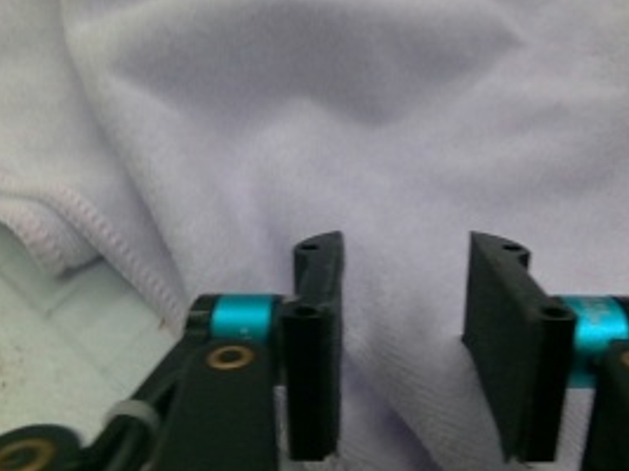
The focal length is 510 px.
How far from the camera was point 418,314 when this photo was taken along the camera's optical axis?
11.6 cm

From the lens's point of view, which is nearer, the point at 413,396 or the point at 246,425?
the point at 246,425

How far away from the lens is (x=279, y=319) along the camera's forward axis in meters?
0.08

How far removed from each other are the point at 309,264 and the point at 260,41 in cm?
9.2

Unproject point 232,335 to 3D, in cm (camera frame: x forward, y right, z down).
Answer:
(8.2, -1.3, 1.6)

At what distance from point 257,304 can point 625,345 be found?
0.06m

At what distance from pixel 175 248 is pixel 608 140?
0.14 metres

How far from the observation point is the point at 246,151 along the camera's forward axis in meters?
0.15

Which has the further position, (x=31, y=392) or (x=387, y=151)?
(x=387, y=151)

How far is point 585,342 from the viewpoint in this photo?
74mm

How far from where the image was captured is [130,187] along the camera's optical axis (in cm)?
13.9

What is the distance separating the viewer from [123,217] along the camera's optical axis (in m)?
0.13

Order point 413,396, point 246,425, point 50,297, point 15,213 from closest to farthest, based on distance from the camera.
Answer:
point 246,425 < point 413,396 < point 15,213 < point 50,297

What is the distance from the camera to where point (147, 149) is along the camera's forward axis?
13.1 cm

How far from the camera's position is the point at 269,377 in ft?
0.22

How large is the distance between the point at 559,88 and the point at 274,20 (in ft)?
0.32

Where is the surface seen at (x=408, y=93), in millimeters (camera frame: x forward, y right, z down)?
(168, 31, -47)

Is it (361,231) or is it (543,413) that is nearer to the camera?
(543,413)

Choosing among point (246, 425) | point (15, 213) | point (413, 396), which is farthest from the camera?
point (15, 213)

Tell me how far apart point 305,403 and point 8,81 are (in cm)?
15.0

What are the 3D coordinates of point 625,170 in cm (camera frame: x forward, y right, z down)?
(15.3, 9.7, -2.0)

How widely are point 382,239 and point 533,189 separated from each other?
5.2 cm

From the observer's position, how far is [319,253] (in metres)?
0.10
